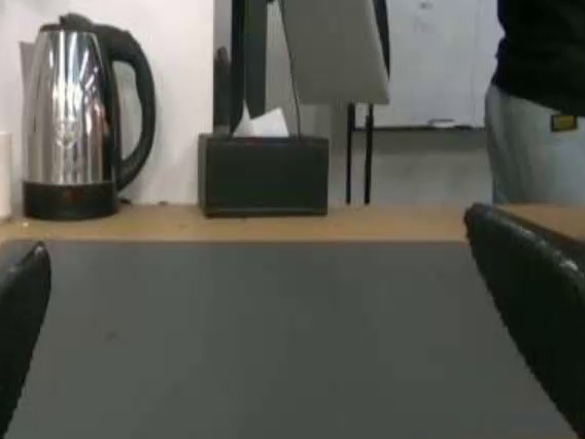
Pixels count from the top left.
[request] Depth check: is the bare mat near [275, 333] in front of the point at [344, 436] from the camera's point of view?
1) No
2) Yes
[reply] 1)
